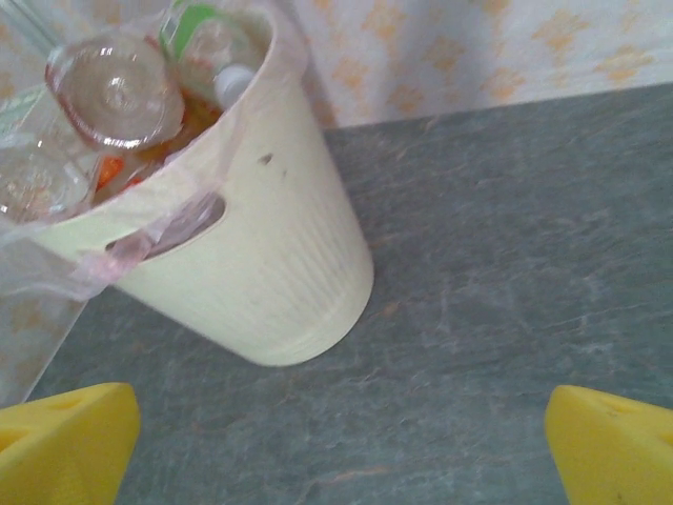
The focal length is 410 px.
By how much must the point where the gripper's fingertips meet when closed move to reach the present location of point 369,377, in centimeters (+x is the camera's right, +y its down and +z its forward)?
(3.0, 10.2, 34.5)

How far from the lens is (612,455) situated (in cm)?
7.3

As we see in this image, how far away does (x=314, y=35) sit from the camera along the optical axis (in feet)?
1.94

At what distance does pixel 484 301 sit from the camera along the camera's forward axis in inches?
17.34

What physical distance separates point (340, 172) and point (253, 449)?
0.41 m

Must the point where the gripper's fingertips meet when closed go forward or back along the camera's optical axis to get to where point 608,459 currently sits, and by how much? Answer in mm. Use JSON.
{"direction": "back", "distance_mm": 20}

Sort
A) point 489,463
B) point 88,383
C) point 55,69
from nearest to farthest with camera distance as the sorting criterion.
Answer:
1. point 55,69
2. point 489,463
3. point 88,383

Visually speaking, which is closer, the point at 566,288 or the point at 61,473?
the point at 61,473

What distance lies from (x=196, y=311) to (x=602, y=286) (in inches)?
15.32

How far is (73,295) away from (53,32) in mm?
646

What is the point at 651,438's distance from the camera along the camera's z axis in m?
0.07

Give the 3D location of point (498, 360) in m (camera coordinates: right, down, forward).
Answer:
(0.155, 0.109, 0.400)

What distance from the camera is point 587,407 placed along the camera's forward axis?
3.13 inches

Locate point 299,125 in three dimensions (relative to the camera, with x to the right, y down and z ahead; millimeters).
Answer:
(-32, -96, 319)

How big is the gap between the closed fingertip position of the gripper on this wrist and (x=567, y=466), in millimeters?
50

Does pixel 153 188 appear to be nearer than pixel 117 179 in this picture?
Yes

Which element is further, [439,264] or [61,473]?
[439,264]

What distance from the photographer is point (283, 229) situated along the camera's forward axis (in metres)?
0.34

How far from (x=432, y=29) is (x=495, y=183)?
0.727 ft

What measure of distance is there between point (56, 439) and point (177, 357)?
527 mm

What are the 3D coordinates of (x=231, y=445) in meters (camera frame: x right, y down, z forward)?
(-0.120, 0.216, 0.450)

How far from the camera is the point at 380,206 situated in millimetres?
577

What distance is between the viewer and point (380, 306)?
1.588 feet

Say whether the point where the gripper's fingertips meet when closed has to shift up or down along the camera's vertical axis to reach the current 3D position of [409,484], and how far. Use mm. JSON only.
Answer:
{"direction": "down", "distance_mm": 176}

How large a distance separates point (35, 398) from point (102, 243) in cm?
51.2

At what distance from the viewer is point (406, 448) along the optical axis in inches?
15.14

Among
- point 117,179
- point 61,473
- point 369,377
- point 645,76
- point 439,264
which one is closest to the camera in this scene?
point 61,473
